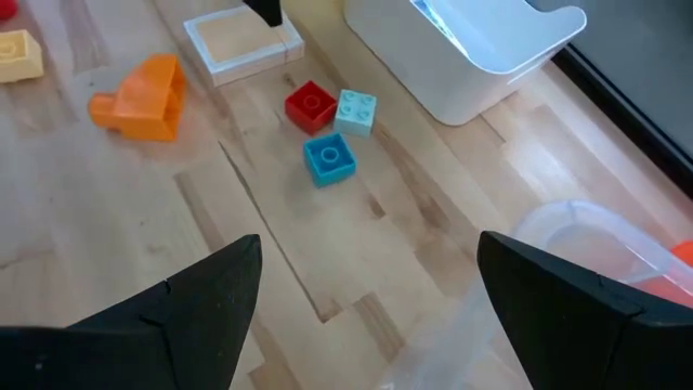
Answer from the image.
Prompt: Of the small yellow brick @ (20, 49) and the blue brick @ (330, 160), how many sit further left in the photo than the blue brick @ (330, 160): none or one?
Response: One

Prompt: If a gradient fades the image to black at its top edge, which of the blue brick @ (330, 160) or the small yellow brick @ (20, 49) would be dimmed more?
Response: The small yellow brick

Prompt: An arm moving in from the image's left side grabs the first object it reaches horizontally. Which is it, the blue brick @ (330, 160) or the small yellow brick @ (20, 49)?
Response: The small yellow brick

